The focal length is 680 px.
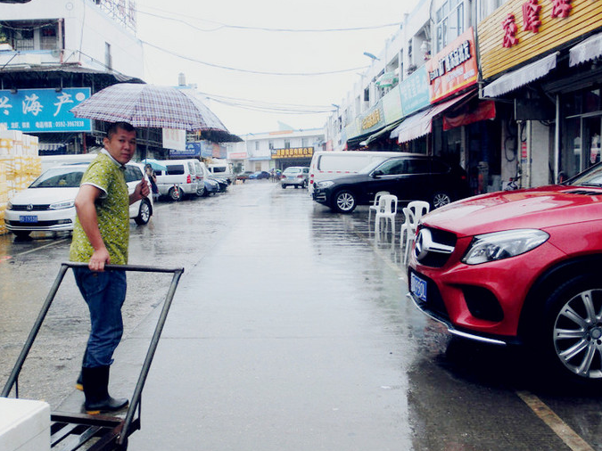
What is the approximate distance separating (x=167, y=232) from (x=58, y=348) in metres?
10.0

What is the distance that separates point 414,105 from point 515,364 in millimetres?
18057

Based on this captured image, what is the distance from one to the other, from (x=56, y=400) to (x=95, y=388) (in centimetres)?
91

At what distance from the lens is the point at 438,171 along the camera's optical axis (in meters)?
20.4

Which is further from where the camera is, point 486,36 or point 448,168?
point 448,168

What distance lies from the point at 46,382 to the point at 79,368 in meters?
0.36

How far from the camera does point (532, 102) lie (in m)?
14.1

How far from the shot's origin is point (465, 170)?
21509 mm

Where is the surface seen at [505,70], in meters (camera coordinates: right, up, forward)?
(4.17, 3.16, 14.04)

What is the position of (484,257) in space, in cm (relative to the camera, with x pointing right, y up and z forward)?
(126, -22, 472)

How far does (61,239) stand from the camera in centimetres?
1432

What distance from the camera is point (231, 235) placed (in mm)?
14576

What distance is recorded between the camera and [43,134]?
101 feet

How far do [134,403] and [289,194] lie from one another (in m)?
32.0

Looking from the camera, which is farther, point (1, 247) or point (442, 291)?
point (1, 247)

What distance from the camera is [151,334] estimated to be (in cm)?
619

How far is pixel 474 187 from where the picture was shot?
20.6m

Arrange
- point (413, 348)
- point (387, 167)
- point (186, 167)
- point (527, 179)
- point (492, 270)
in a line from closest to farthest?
point (492, 270), point (413, 348), point (527, 179), point (387, 167), point (186, 167)

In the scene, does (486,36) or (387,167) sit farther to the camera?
(387,167)

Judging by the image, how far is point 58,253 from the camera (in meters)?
11.9

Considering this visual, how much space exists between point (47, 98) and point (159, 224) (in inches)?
613

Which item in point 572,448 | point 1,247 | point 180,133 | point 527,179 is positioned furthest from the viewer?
point 180,133

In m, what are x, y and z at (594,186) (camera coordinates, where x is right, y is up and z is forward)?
(2.30, 0.30, 5.42)
